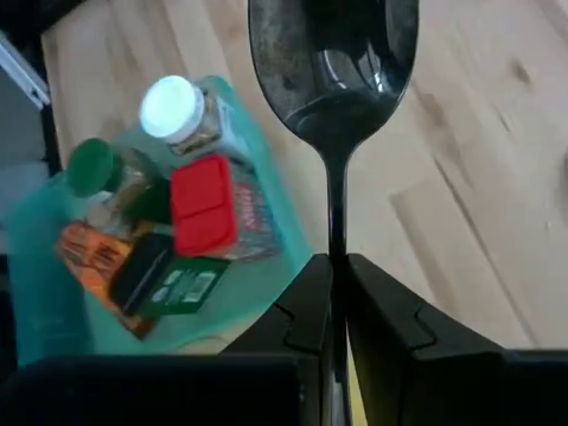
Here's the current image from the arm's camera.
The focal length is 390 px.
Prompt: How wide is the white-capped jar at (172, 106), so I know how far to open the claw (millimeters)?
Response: 52 mm

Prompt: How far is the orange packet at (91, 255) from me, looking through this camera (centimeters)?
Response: 36.0 cm

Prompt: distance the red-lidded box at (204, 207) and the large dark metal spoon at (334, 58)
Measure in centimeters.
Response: 18.6 cm

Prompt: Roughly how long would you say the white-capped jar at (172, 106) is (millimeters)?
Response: 81 mm

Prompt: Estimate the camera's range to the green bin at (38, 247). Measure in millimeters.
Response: 361 mm

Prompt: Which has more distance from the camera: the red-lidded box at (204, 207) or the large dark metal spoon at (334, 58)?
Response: The red-lidded box

